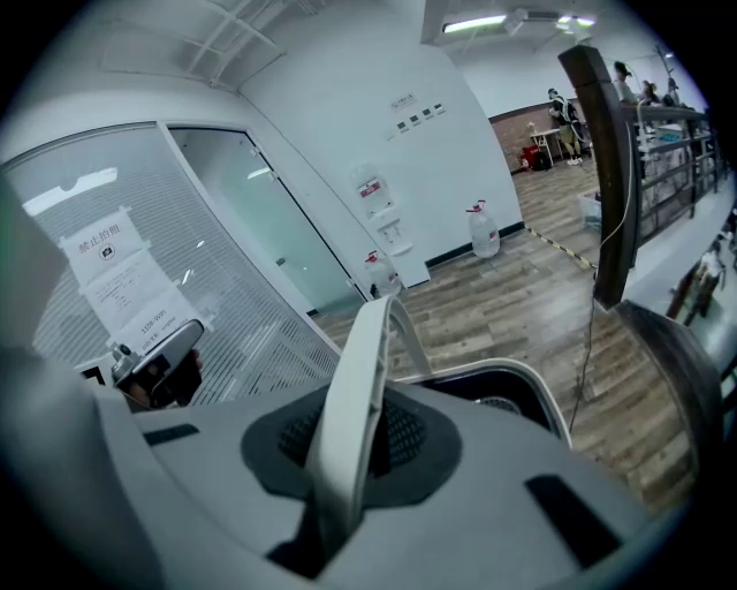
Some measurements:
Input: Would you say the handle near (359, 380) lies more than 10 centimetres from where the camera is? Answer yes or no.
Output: no
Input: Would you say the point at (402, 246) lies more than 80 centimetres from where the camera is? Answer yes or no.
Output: yes
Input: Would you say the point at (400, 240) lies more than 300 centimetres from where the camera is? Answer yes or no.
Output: no
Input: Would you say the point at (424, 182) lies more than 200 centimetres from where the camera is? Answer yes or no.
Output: no
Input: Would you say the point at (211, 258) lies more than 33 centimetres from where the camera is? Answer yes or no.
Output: yes
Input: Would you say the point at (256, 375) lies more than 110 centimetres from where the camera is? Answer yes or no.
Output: no
